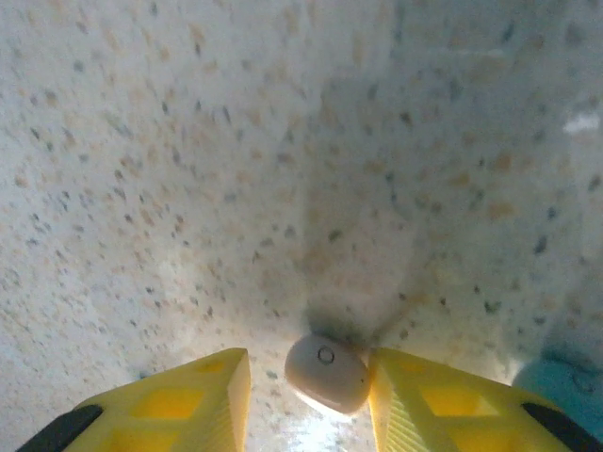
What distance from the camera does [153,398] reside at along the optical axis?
70 mm

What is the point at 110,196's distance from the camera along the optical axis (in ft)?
0.282

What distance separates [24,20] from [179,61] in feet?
0.100

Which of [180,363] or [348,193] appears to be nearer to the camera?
[348,193]

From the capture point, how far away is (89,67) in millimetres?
67

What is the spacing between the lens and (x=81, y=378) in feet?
0.517

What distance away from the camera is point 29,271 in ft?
0.384

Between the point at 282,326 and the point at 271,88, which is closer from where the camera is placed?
the point at 271,88

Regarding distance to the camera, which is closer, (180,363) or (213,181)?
(213,181)

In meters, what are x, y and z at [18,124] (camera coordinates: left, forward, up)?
(0.063, 0.081, 0.023)

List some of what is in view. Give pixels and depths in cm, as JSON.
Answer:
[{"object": "speckled beige tabletop", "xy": [236, 188], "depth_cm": 7.4}]

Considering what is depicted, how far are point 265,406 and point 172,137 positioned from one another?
96mm

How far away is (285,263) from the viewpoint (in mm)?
83

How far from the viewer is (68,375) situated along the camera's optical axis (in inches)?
6.30

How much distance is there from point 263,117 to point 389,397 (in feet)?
0.192

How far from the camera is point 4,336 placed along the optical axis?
0.155 metres

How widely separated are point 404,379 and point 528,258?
0.032m

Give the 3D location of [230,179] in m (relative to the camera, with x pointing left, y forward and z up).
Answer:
(0.014, 0.073, 0.010)
